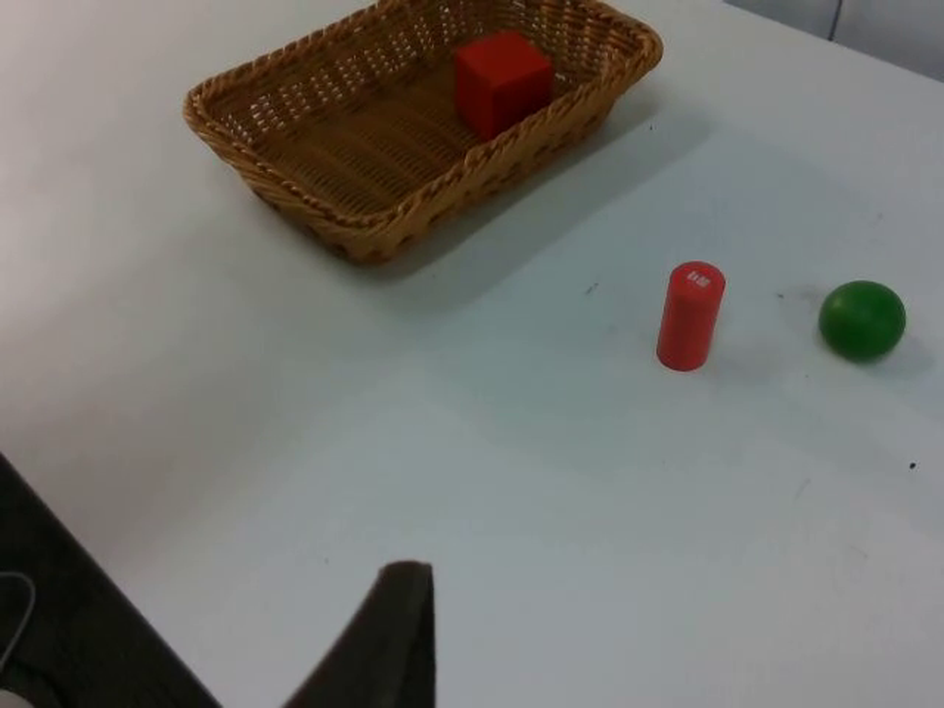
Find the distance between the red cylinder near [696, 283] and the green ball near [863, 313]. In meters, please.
0.094 m
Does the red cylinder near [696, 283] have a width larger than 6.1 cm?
No
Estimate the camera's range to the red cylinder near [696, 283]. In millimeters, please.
467 mm
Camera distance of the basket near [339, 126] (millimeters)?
644 mm
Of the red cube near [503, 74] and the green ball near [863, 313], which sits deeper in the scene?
The red cube
